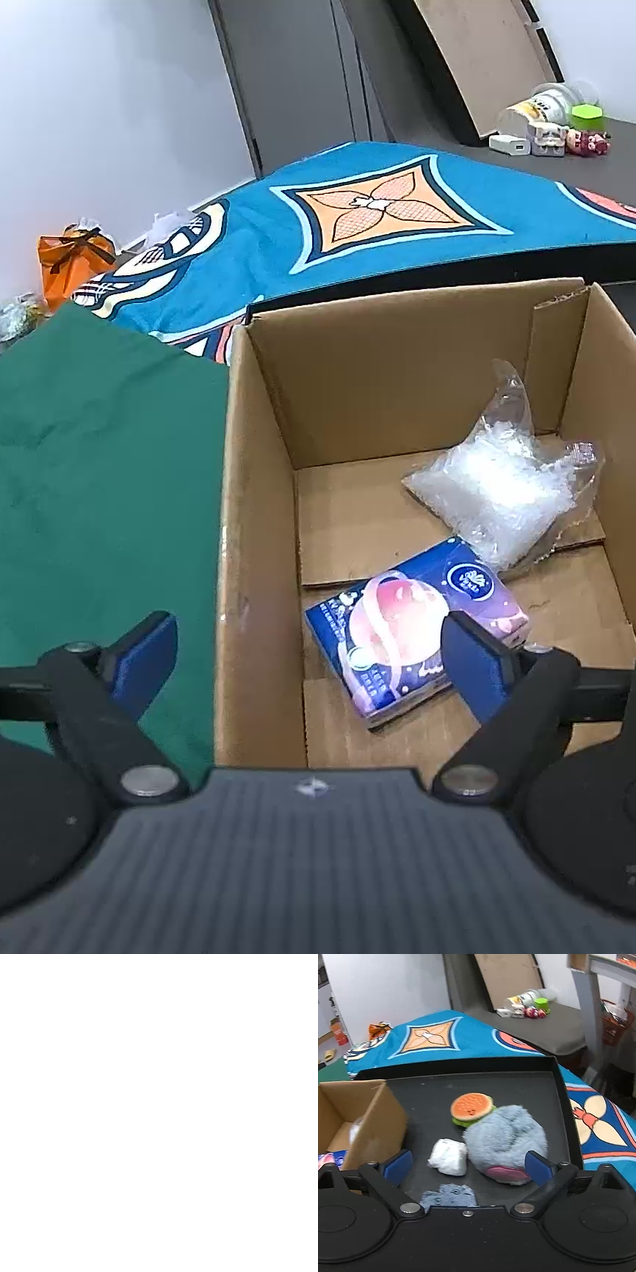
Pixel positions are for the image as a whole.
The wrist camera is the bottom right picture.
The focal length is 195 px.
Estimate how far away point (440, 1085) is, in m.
0.343
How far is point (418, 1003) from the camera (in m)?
1.387
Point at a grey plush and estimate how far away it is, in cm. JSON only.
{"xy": [507, 1139], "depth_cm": 18.3}
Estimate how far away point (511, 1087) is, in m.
0.313
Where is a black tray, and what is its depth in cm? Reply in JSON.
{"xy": [561, 1095], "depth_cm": 27.3}
